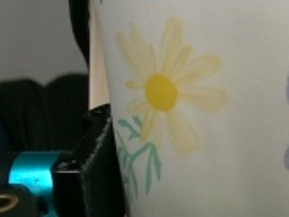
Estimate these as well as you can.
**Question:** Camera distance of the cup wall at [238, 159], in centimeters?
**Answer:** 7.2 cm

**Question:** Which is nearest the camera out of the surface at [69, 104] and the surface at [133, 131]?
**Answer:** the surface at [133, 131]

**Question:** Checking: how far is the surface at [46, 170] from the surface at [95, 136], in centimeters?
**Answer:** 1.5 cm

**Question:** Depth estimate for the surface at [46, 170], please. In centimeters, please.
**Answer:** 8.6 cm

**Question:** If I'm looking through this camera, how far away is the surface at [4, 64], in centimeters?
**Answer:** 116.6 cm

